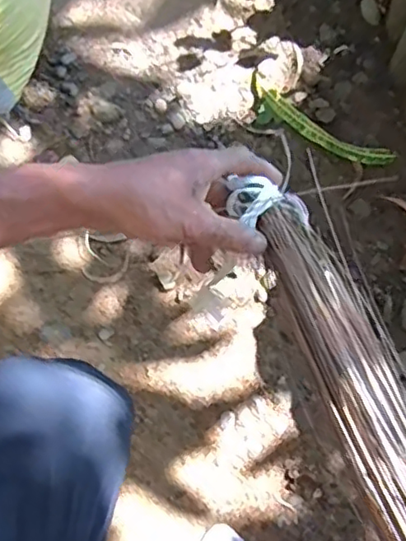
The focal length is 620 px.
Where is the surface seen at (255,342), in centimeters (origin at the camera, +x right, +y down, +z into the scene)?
(7.3, 10.1, 84.6)

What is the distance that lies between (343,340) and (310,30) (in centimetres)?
71.0

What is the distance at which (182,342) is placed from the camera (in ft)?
2.743

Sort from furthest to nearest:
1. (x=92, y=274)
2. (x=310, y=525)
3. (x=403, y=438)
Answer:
(x=92, y=274)
(x=310, y=525)
(x=403, y=438)

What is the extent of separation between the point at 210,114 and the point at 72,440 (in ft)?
2.247

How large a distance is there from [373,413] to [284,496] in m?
0.395

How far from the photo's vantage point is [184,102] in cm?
97.4

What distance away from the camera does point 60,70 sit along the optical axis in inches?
38.57

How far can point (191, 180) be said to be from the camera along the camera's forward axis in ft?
1.513

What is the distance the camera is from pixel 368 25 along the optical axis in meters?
0.991

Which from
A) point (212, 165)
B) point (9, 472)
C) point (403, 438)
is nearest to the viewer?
point (9, 472)

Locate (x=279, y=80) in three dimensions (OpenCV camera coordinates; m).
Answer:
(0.119, -0.292, 0.977)

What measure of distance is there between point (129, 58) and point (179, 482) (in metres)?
0.646

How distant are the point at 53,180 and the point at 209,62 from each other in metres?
0.658

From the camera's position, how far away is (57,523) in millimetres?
377

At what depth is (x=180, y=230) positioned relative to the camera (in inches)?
18.08

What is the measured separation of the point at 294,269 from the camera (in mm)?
476

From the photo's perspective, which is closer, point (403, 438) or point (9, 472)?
point (9, 472)

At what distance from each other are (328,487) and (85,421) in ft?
1.581

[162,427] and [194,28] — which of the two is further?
[194,28]

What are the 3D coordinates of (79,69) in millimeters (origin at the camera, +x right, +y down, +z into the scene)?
(-189, -307, 983)

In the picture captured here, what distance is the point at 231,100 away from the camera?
0.976 m

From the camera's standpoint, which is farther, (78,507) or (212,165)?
(212,165)
